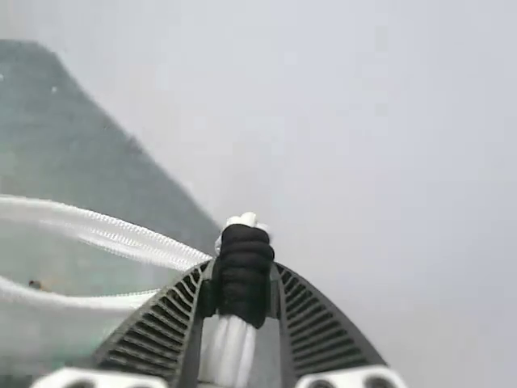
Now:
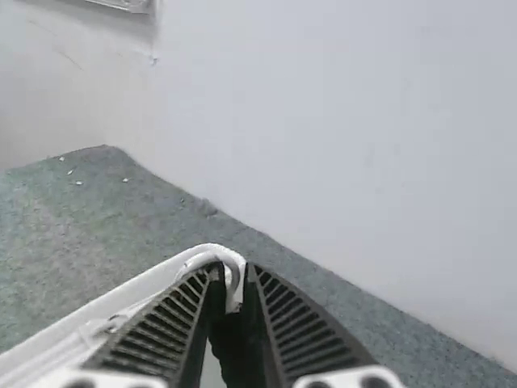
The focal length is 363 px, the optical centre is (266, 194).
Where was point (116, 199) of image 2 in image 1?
[40, 108]
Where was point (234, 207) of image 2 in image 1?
[161, 153]
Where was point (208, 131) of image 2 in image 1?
[156, 73]
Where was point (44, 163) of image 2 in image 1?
out of view
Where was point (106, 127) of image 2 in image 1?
[46, 29]
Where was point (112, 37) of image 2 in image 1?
out of view
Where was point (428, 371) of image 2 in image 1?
hidden
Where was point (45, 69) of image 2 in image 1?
out of view
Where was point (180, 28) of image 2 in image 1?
out of view
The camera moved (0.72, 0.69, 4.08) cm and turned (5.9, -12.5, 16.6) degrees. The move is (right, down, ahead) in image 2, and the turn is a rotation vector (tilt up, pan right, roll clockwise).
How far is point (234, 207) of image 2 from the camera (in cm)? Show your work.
Match in image 1: (161, 153)
Lens distortion: small
Corrected for the turn = (161, 153) rotated by (-5.9, 12.5, -16.6) degrees = (240, 210)
Disparity in x = 240 - 234 = 6 px, too small to triangulate
Estimated depth ≈ 51.3 cm
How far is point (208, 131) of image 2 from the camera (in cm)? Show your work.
Match in image 1: (156, 73)
Lens distortion: small
Corrected for the turn = (156, 73) rotated by (-5.9, 12.5, -16.6) degrees = (217, 140)
Disparity in x = 217 - 208 = 9 px, too small to triangulate
Estimated depth ≈ 49.4 cm
